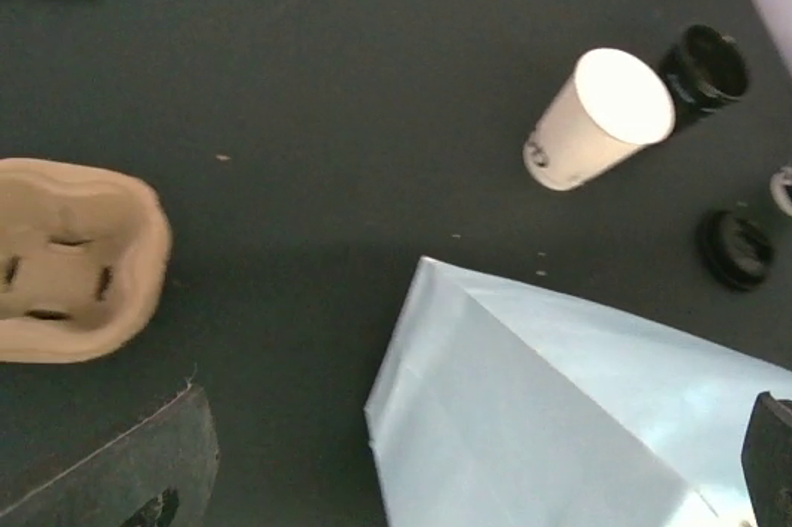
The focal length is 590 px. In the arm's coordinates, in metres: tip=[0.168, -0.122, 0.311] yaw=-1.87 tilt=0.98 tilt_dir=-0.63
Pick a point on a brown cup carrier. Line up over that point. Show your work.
Brown cup carrier: pixel (84, 230)
Where the gripper would land: (258, 486)
Error right in the picture ≈ -0.123 m
Error up in the picture ≈ 0.134 m
Picture right, in the arm's axes = (cos(yaw), sin(yaw)) = (cos(-1.87), sin(-1.87)) = (-0.295, -0.956)
Picture up, in the arm's axes = (-sin(yaw), cos(yaw)) = (0.956, -0.295)
Move = error right × picture right + error up × picture up = -0.123 × (-0.295, -0.956) + 0.134 × (0.956, -0.295) = (0.164, 0.078) m
New position = tip + move = (0.168, -0.122) + (0.164, 0.078) = (0.332, -0.044) m
Length of the move = √(0.164² + 0.078²) = 0.182 m
Lined up already (within 0.02 m)? 0.182 ≥ 0.02, so no
